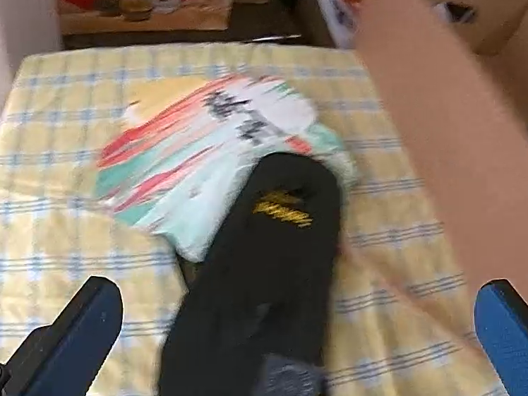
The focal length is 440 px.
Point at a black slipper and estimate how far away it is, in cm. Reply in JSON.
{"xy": [243, 390], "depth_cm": 22.1}
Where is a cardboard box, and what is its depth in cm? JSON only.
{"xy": [463, 90], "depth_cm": 30.7}
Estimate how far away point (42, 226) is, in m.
0.265
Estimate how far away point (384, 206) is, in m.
0.342
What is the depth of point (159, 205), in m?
0.294
